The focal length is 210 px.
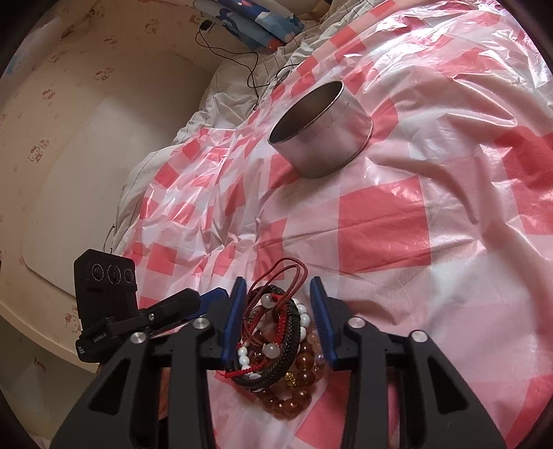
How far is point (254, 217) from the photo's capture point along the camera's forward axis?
0.259 m

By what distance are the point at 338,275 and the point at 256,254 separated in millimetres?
116

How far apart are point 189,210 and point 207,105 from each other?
0.474 metres

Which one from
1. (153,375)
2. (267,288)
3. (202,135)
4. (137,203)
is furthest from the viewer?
(202,135)

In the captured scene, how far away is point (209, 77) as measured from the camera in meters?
0.947

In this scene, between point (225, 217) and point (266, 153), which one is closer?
point (266, 153)

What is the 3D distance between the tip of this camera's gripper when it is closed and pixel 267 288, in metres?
0.023

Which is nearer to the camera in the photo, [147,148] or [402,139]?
[402,139]

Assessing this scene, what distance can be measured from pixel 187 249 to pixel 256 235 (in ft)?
0.722

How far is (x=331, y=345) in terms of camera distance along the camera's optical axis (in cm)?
7.1

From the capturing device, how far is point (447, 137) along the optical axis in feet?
0.280

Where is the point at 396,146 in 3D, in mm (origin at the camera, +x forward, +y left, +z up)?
(123, -82, 59)

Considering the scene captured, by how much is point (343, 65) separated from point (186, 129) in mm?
567

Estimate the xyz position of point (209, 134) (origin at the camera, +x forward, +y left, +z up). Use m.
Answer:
(0.589, 0.213, 0.305)

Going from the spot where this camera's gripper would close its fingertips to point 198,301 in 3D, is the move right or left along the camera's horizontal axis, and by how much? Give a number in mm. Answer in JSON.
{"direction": "left", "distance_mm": 57}

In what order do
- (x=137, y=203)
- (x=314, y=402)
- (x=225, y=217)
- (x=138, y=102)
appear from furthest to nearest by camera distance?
(x=138, y=102) → (x=137, y=203) → (x=225, y=217) → (x=314, y=402)

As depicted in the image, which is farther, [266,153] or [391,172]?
[266,153]

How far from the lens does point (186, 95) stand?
0.871 meters

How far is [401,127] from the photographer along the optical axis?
12.4cm

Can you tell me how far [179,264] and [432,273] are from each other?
41.4cm

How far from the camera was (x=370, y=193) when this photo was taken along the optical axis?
124 millimetres

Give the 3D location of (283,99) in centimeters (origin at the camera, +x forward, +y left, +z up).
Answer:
(35.8, -1.1, 25.7)

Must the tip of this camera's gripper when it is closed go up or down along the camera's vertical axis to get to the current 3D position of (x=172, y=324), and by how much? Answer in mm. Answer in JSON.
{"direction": "down", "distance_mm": 32}

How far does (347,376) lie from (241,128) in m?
0.632

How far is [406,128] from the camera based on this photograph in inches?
4.68

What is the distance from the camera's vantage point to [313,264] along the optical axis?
0.470ft

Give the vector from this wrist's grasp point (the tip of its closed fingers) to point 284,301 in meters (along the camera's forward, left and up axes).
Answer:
(0.000, -0.003, -0.007)
